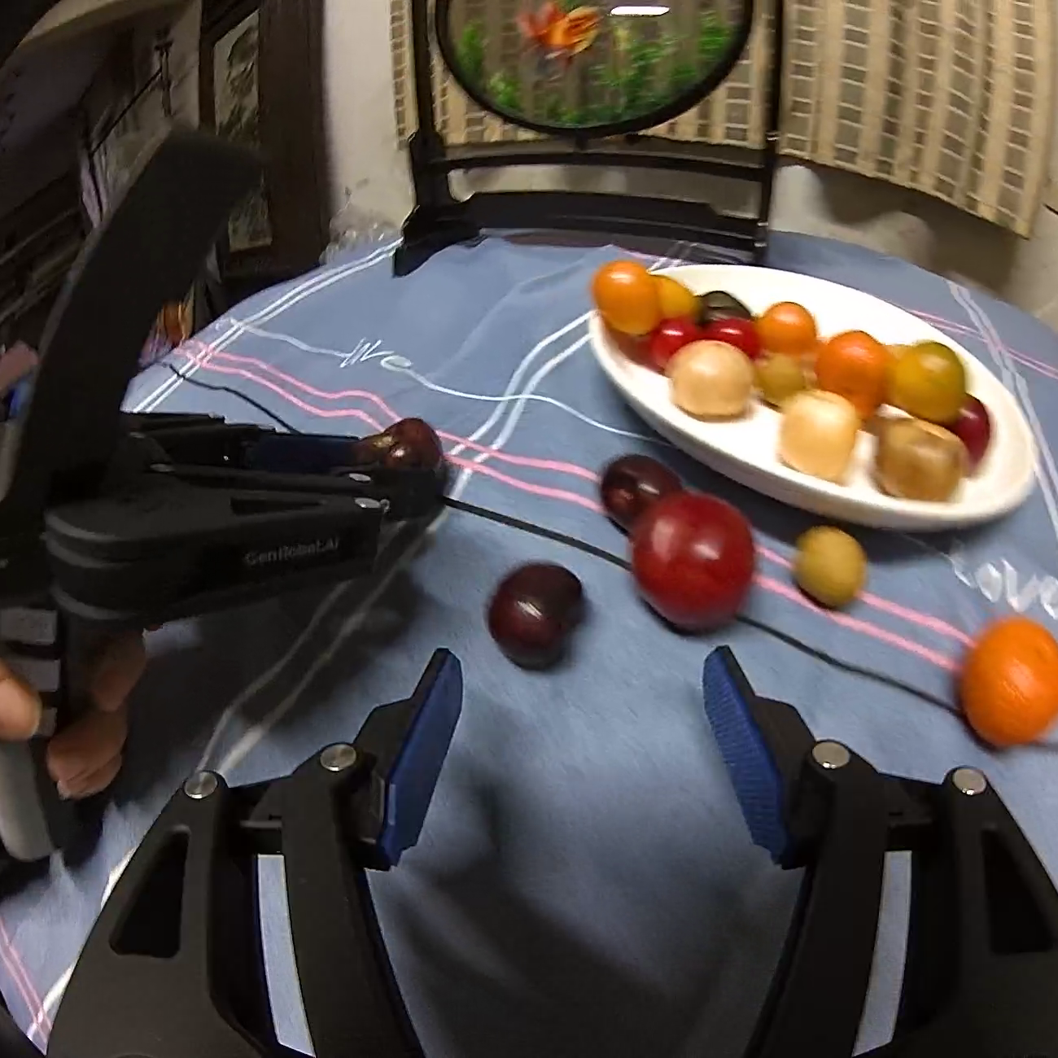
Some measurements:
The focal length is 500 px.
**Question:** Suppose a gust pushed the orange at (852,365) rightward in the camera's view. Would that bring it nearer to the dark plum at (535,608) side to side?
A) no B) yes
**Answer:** A

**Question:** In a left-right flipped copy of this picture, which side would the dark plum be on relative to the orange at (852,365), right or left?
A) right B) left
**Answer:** A

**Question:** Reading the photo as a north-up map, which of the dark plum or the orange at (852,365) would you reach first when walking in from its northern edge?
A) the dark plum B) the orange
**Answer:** B

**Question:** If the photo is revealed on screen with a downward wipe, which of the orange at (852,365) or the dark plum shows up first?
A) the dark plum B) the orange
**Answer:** B

